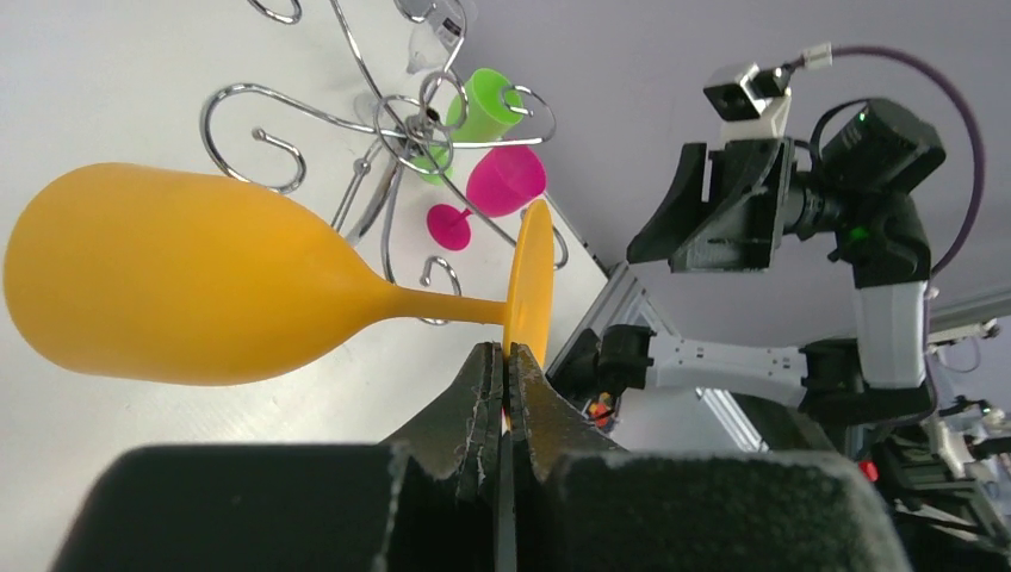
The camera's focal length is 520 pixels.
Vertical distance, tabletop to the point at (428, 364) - 0.0 centimeters
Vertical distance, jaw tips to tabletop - 43.9 centimeters
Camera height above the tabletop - 55.1 centimeters
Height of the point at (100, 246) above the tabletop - 40.6 centimeters
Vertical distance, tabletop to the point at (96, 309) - 40.0 centimeters
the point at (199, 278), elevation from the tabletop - 41.8 centimeters
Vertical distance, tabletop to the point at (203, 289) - 41.7 centimeters
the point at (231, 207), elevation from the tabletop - 42.0 centimeters
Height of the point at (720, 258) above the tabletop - 38.1 centimeters
